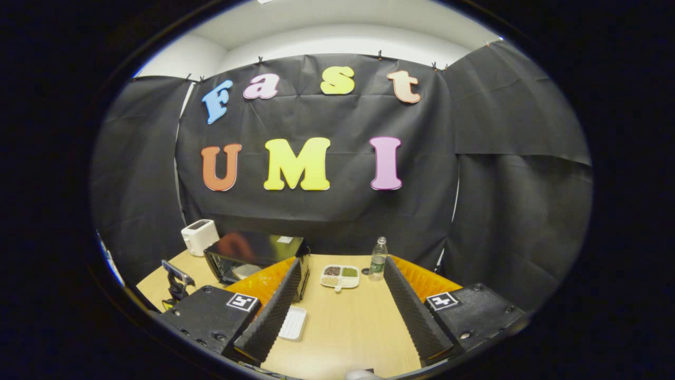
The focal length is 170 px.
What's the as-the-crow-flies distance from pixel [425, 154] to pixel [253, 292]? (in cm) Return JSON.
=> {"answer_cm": 97.0}
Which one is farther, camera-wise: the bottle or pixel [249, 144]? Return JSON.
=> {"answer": "pixel [249, 144]"}
